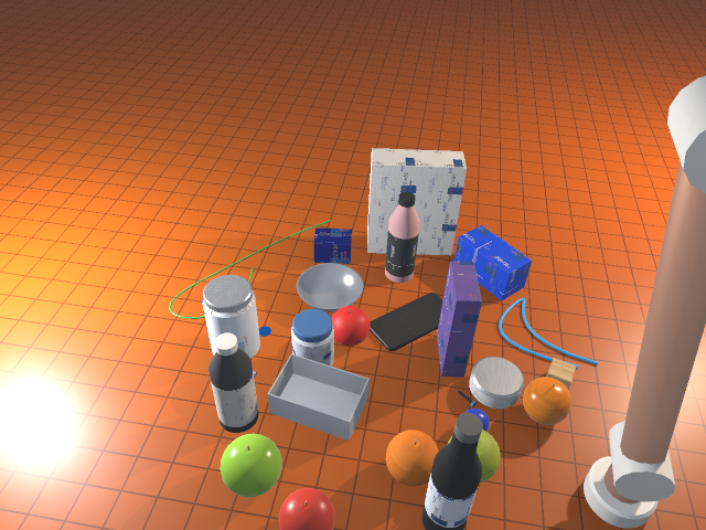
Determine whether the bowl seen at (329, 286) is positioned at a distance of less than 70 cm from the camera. no
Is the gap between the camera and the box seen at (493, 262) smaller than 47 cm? no
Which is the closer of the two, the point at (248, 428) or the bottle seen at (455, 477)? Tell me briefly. The bottle seen at (455, 477).
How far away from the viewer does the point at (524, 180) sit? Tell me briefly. The point at (524, 180) sits about 145.7 cm away.
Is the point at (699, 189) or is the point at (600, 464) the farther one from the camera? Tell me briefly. I'd go with the point at (600, 464).
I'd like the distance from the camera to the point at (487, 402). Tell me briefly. Somewhere near 95.3 cm.
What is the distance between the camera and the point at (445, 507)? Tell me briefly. Somewhere near 74.3 cm.
